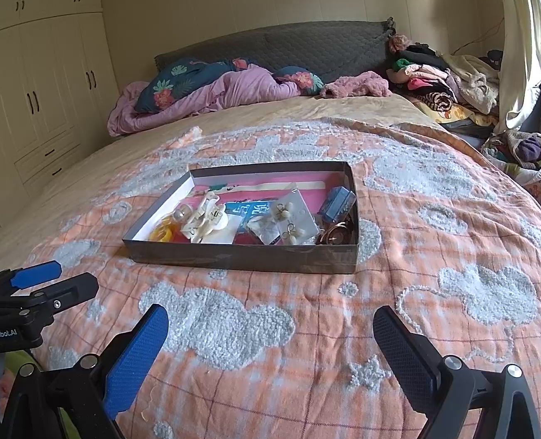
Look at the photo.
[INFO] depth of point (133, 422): 15.7 cm.
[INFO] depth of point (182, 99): 146.4 cm.
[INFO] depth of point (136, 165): 73.8 cm.
